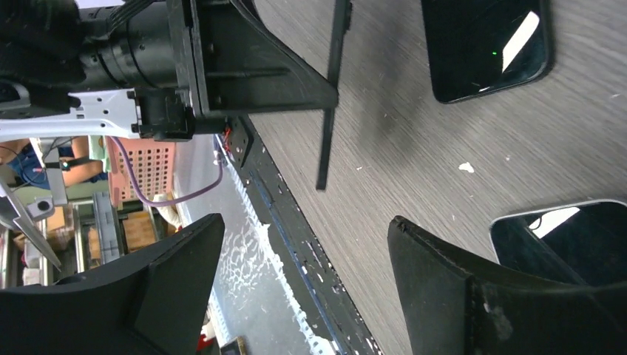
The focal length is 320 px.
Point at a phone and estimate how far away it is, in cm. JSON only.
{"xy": [489, 38], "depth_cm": 18.8}
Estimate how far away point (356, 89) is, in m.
0.296
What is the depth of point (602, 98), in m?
0.155
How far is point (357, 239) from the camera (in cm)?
32.0
